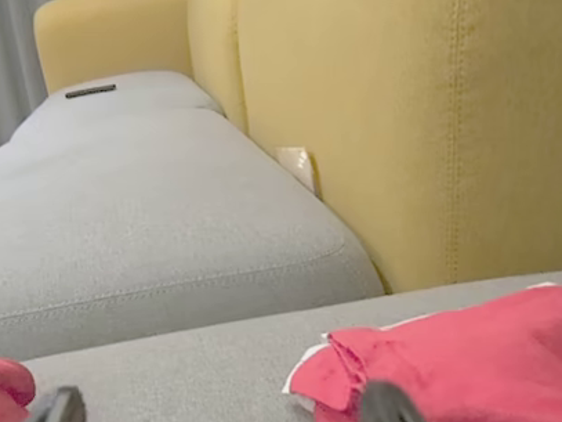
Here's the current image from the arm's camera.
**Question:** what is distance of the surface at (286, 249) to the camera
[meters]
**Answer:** 0.696 m

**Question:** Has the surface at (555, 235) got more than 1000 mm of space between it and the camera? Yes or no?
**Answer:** No

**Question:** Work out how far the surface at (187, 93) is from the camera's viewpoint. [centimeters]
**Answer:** 191.0 cm

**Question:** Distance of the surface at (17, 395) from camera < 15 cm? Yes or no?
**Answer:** No

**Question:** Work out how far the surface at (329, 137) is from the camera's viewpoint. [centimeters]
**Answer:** 90.7 cm

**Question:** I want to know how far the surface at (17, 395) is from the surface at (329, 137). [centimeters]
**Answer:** 65.8 cm

